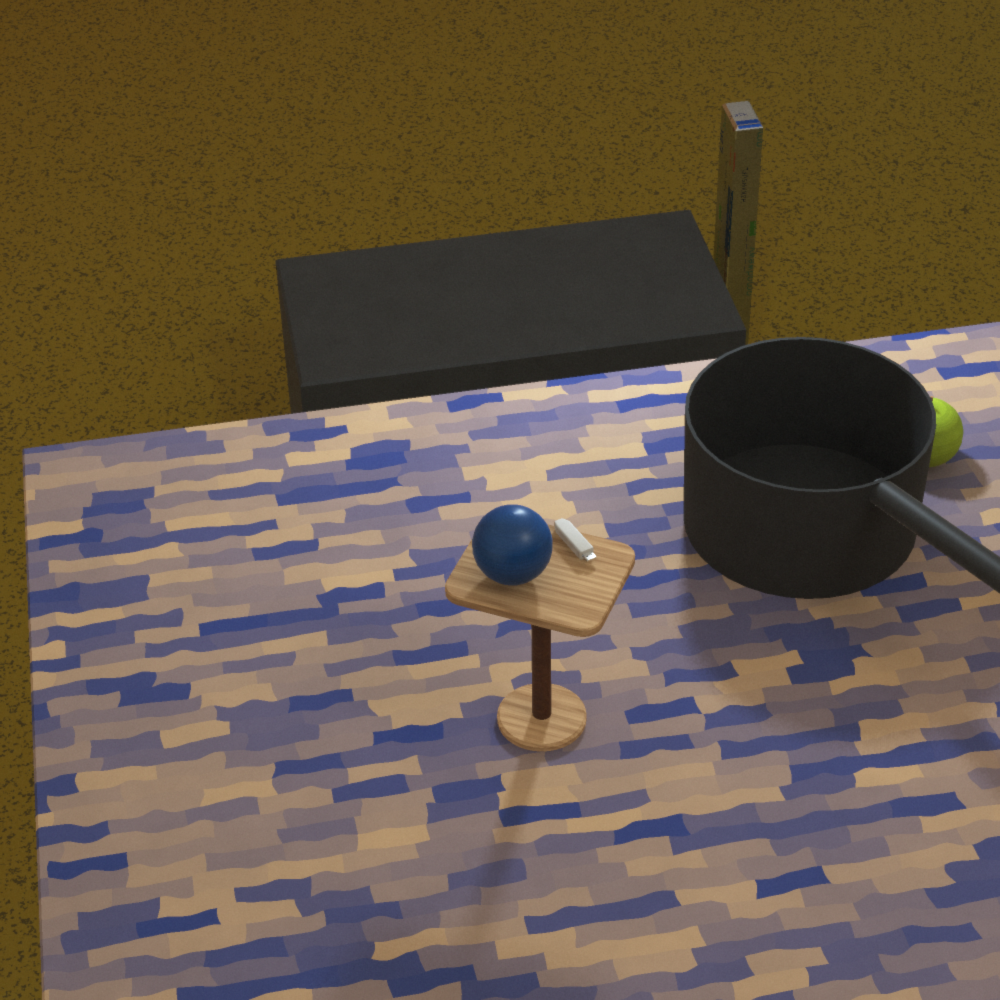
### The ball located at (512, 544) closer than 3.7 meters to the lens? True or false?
True.

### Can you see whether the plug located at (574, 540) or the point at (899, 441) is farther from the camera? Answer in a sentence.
As for the plug located at (574, 540) and the point at (899, 441), the farther away is the point at (899, 441).

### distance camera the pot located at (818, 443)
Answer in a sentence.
The distance from the camera to the pot located at (818, 443) is 1.88 meters.

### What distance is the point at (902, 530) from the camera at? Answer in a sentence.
From the lens, the point at (902, 530) is about 1.74 meters away.

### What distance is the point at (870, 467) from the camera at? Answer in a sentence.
The point at (870, 467) lies at roughly 1.86 meters from the camera.

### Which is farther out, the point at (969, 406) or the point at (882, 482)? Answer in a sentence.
Looking at the point at (969, 406) and the point at (882, 482), the one further back is the point at (969, 406).

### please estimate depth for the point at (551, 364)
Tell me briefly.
The point at (551, 364) sits 3.00 meters from the camera.

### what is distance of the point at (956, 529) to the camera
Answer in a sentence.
The range from the camera to the point at (956, 529) is 1.61 meters.

